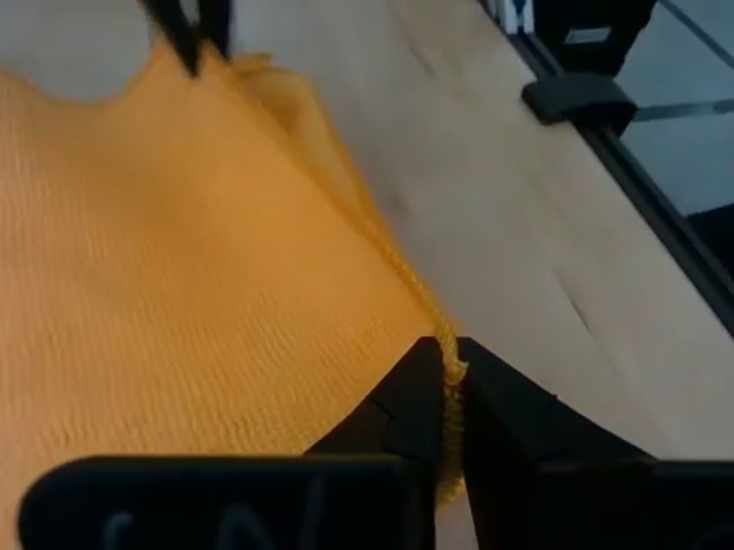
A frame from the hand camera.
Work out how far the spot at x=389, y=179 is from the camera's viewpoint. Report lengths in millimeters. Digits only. 213
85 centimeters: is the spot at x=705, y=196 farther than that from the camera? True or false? true
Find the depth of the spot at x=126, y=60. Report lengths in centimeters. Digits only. 24.4
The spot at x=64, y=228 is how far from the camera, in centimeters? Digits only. 16.6
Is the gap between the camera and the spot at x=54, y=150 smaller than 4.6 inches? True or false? false
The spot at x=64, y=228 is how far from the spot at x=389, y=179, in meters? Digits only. 0.119
